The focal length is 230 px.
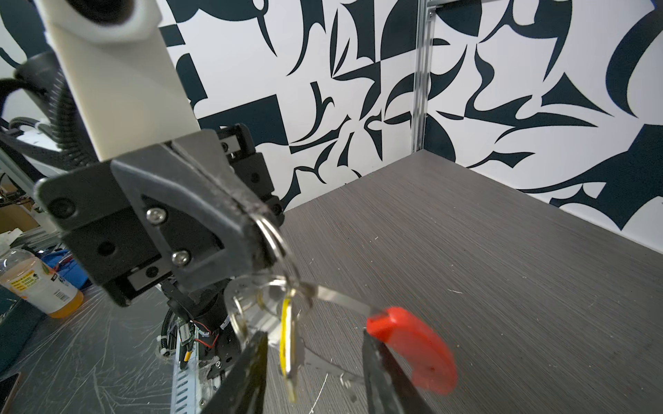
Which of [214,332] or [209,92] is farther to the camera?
[209,92]

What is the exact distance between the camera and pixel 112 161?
9.4 centimetres

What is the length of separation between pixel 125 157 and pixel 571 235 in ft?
2.291

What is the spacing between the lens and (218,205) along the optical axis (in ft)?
0.261

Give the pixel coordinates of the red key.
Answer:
[413,346]

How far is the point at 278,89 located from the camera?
610 millimetres

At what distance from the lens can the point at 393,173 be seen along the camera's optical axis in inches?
29.60

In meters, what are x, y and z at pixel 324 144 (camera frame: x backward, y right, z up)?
(-0.742, 0.026, 0.195)

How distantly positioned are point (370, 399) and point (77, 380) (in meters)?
0.619

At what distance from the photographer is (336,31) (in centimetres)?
60.3

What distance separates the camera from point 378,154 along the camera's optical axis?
33.33 inches

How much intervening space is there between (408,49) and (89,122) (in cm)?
83.3

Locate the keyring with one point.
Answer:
(275,239)

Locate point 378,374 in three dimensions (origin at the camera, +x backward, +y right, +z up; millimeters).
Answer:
(-74, 20, -49)

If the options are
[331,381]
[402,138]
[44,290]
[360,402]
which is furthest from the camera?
[402,138]

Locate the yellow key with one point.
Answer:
[287, 340]

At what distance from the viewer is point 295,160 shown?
727 mm

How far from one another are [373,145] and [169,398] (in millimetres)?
798

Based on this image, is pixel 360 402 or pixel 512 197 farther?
pixel 512 197

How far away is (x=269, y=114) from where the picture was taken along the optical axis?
2.068ft
